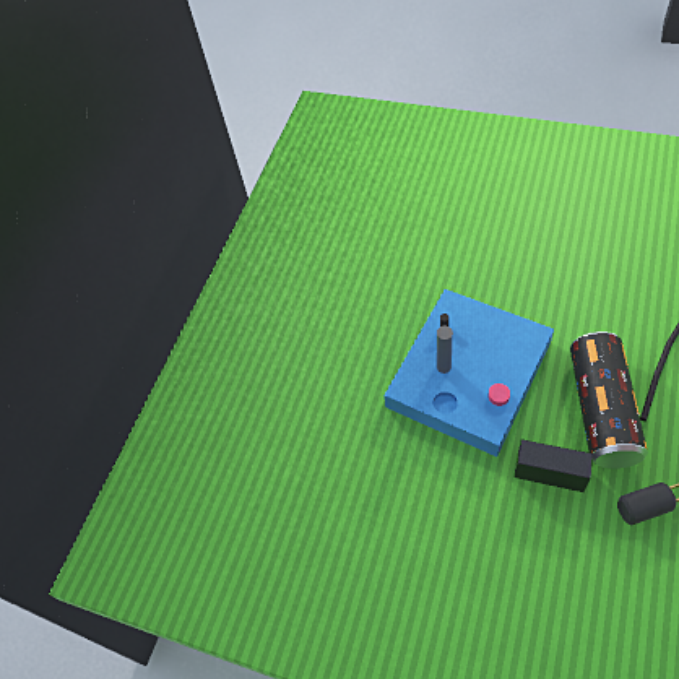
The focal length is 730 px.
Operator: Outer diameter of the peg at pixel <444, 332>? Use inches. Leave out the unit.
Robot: 0.6
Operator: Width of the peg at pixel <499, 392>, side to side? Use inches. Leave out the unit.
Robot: 0.9
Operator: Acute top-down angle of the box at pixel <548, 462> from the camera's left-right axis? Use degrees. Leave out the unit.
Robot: 15
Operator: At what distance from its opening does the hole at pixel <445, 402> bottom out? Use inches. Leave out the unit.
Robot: 0.3
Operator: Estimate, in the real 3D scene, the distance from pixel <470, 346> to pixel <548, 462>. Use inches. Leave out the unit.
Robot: 6.0
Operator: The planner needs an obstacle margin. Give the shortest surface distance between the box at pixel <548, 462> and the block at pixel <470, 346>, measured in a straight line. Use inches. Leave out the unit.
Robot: 0.7
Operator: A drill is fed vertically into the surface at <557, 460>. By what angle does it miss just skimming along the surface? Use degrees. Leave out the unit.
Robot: 90
